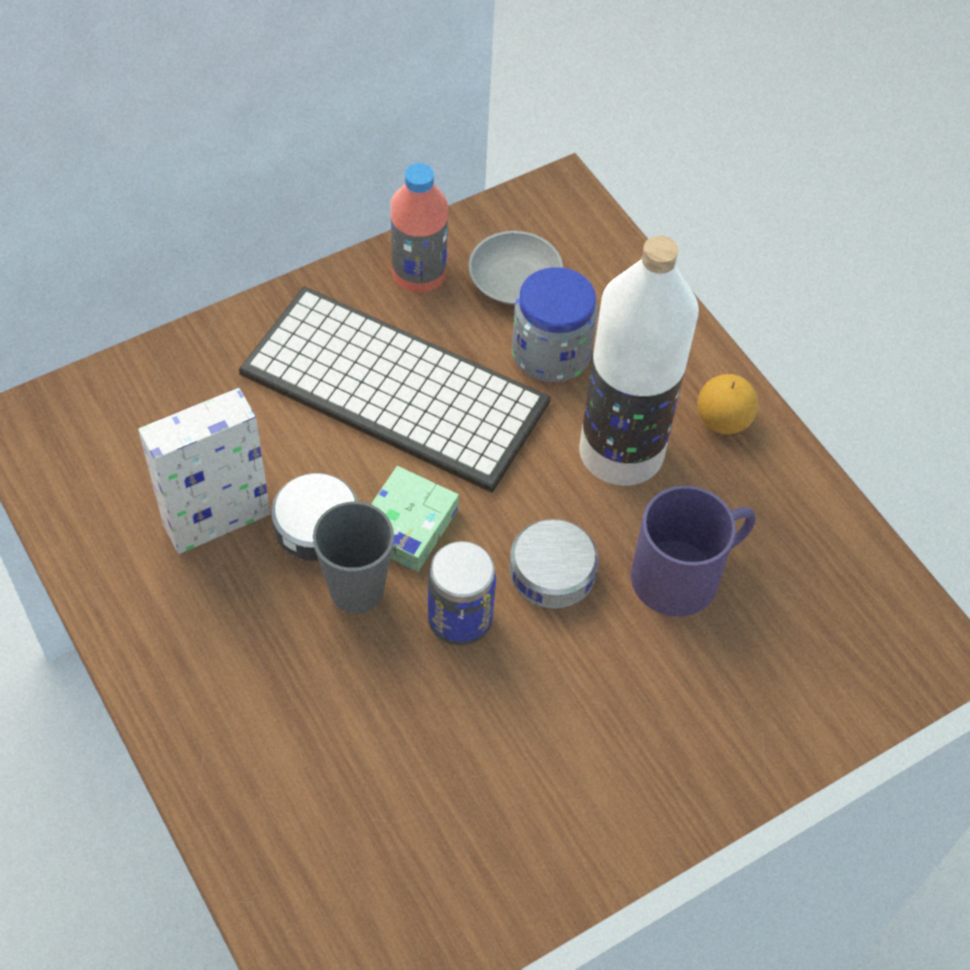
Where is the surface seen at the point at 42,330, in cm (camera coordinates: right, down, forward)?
(-53.6, -18.7, 190.6)

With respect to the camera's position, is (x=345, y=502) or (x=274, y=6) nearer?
(x=345, y=502)

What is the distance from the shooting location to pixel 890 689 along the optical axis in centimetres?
148.5

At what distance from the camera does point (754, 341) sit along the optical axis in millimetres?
2893

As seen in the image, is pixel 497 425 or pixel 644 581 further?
pixel 497 425

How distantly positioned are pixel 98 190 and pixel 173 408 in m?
0.318

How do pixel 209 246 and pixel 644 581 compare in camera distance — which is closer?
pixel 644 581

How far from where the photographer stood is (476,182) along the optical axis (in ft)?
7.027

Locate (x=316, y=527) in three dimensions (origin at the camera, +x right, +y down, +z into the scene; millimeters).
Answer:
(-154, 39, 1440)

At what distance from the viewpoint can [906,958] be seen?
7.501 ft

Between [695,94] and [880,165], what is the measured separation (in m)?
0.404

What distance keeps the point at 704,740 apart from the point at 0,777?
134.1 cm

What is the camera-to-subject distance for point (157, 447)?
1401 mm

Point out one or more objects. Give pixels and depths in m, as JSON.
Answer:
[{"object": "bottle", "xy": [637, 367], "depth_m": 1.432}, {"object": "box", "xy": [415, 515], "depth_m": 1.537}]

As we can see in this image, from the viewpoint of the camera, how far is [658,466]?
159.8cm

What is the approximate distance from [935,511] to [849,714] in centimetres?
132.2

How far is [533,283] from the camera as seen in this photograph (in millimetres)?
1611

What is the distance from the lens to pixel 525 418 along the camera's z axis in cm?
162.0
